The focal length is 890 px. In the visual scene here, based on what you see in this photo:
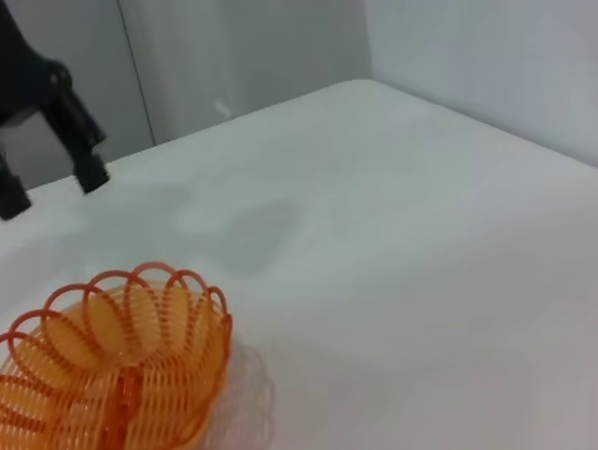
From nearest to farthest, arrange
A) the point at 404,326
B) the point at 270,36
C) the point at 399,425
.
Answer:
the point at 399,425, the point at 404,326, the point at 270,36

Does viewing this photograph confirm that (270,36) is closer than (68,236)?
No

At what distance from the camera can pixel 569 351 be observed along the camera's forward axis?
519 mm

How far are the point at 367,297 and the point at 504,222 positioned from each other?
0.13 metres

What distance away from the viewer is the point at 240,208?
72.1 cm

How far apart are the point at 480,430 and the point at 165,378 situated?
0.557ft

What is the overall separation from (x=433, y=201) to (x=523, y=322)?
165 mm

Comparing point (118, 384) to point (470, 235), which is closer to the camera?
point (118, 384)

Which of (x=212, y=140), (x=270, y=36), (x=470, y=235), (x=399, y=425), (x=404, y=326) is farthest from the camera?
(x=270, y=36)

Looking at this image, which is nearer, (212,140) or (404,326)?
(404,326)

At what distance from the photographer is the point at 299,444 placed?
47.8cm

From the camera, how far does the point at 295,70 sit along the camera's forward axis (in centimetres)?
136.8

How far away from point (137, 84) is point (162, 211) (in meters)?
1.44

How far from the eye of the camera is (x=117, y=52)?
6.720 ft

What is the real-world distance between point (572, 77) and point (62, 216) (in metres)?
0.42

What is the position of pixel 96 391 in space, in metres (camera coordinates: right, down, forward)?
(-0.113, 0.093, 0.500)

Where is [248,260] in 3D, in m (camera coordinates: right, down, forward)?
(-0.037, 0.026, 0.648)

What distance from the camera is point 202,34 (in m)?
1.65

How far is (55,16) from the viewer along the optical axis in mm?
1945

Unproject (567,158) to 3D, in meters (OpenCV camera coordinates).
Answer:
(0.211, -0.053, 0.720)

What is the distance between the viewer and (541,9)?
0.68 meters

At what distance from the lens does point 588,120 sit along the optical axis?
0.68 m

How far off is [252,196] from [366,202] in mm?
96
